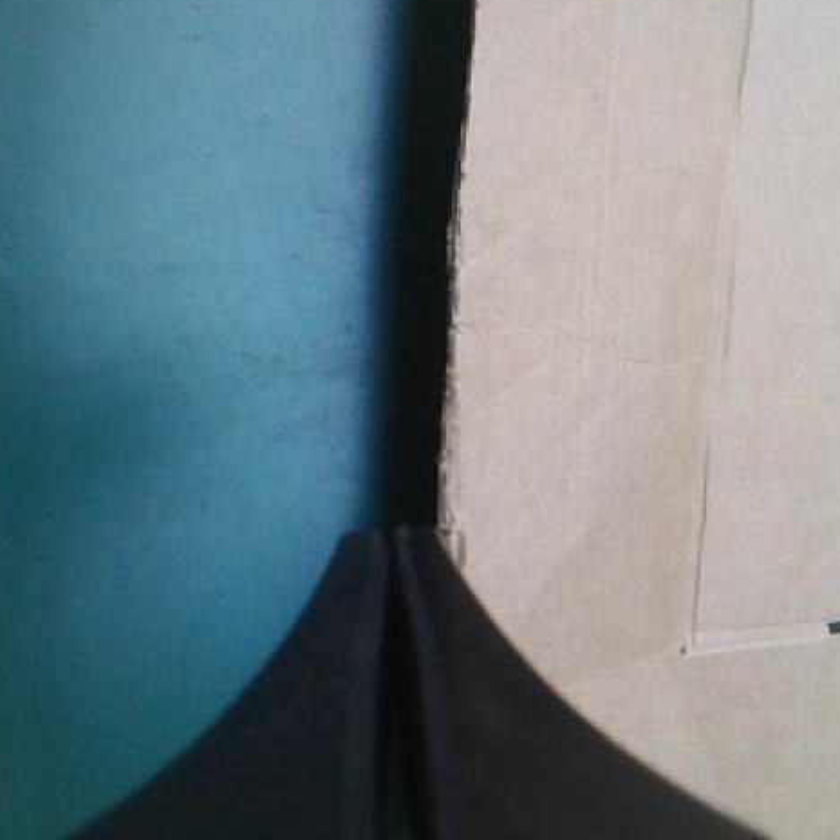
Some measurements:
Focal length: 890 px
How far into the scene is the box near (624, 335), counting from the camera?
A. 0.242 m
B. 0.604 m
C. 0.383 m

A.

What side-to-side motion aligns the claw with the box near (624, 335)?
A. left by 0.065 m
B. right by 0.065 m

B.

